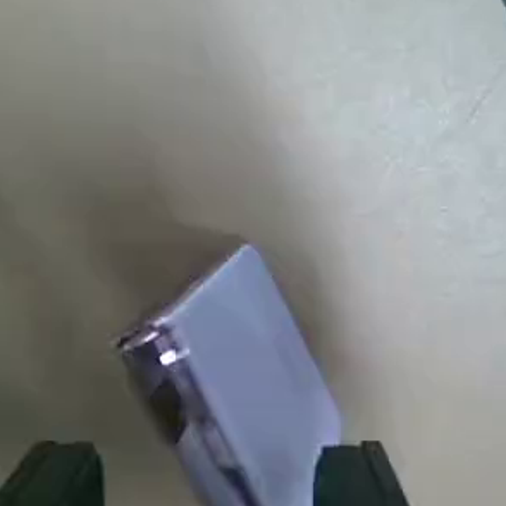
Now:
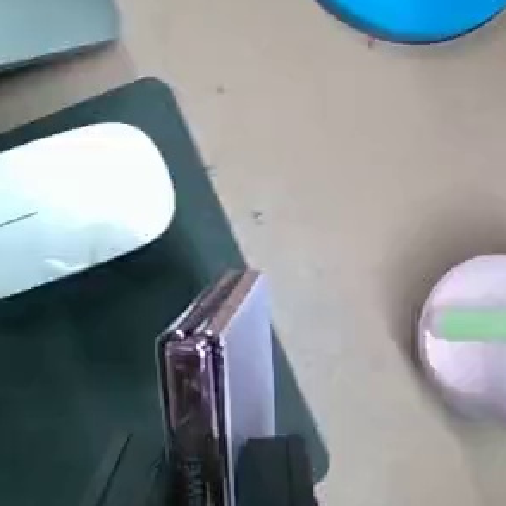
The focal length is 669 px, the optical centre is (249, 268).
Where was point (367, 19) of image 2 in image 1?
out of view
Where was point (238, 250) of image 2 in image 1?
out of view
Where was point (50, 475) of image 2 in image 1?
out of view
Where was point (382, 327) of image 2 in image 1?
out of view
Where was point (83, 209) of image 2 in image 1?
out of view
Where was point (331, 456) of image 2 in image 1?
out of view
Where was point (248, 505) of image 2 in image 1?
on the gripper
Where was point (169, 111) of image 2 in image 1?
out of view
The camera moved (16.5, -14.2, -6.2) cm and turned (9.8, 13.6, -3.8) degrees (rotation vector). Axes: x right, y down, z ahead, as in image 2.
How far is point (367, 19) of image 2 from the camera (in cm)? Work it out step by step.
Match in image 1: out of view, so can't triangulate
Estimated depth: about 31.2 cm
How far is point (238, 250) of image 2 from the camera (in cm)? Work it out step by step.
Match in image 1: out of view, so can't triangulate
Estimated depth: about 31.2 cm
